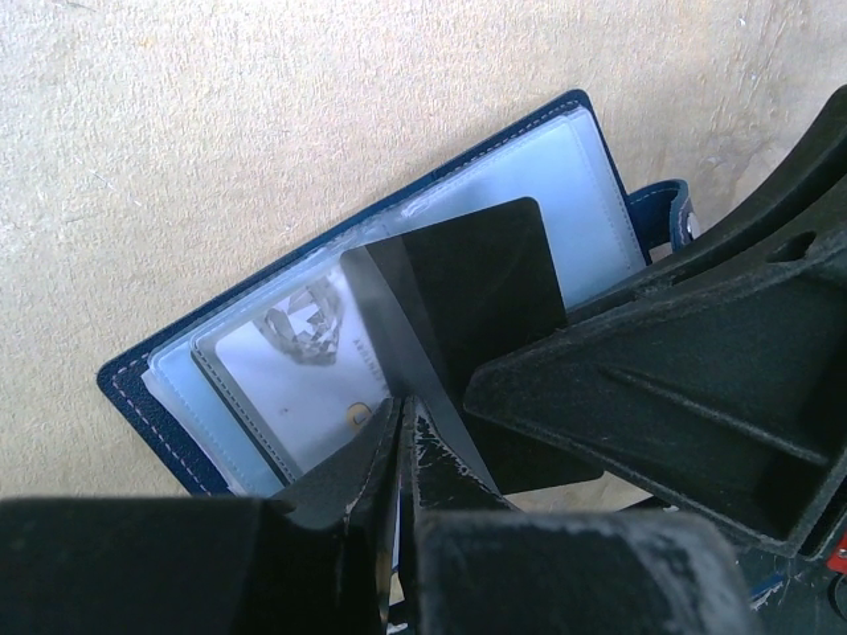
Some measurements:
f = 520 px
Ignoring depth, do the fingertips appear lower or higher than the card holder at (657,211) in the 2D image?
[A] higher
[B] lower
[B]
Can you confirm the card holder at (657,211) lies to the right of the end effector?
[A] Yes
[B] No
[A]
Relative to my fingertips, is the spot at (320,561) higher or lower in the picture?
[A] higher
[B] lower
[B]
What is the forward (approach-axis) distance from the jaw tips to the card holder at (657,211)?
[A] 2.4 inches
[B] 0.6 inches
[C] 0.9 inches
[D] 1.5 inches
[A]
